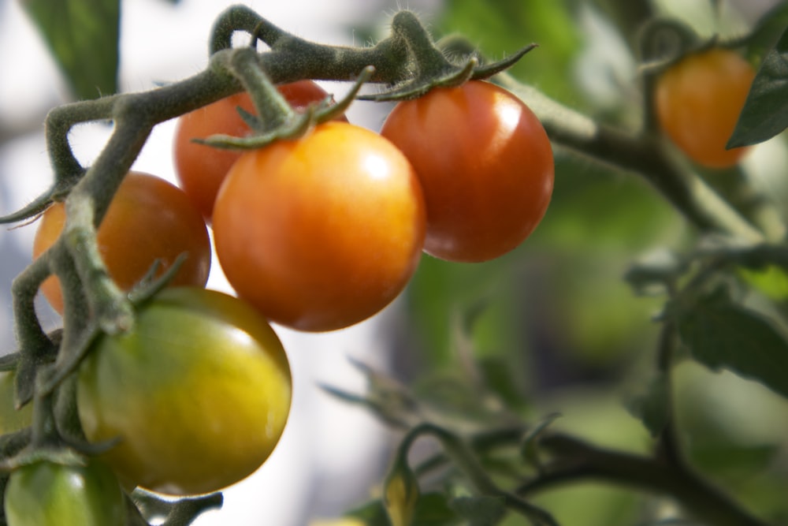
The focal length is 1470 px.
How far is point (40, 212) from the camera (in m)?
0.218
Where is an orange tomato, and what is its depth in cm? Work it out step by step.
Pixel: (321, 226)
Opposite edges: (224, 272), (417, 180)
Span in pixels = sqrt((417 - 224)^2 + (272 - 180)^2) = 214 px
Physical span ≈ 2.9 cm
Depth = focal length * physical span / span in pixels = 1470 * 2.9 / 214 = 19.9 cm
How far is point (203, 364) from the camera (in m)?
0.190
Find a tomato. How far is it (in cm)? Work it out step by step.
Pixel: (187, 393)
Opposite edges: (91, 440), (278, 341)
Span in pixels = sqrt((278 - 91)^2 + (440 - 341)^2) = 212 px
Physical span ≈ 2.7 cm
Depth = focal length * physical span / span in pixels = 1470 * 2.7 / 212 = 18.7 cm
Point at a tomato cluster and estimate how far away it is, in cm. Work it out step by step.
Pixel: (280, 270)
Opposite edges: (8, 486), (504, 92)
Span in pixels = sqrt((504 - 8)^2 + (486 - 92)^2) = 633 px
Physical span ≈ 8.5 cm
Depth = focal length * physical span / span in pixels = 1470 * 8.5 / 633 = 19.7 cm
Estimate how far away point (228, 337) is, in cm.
19.2
